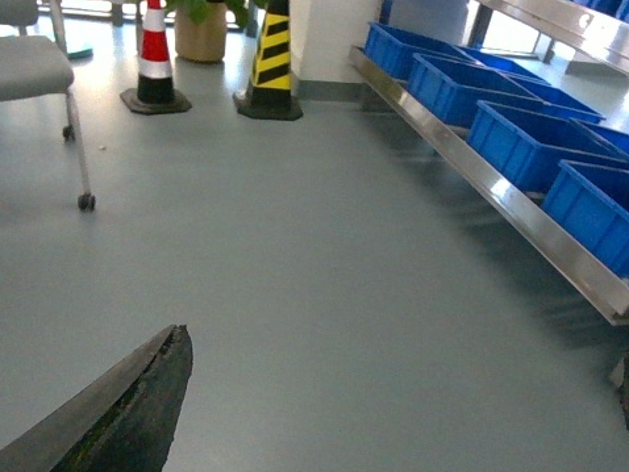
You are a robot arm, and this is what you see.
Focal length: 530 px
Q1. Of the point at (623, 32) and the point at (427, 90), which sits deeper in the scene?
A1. point at (427, 90)

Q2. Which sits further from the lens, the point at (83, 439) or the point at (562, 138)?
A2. point at (562, 138)

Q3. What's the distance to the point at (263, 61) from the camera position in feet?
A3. 8.3

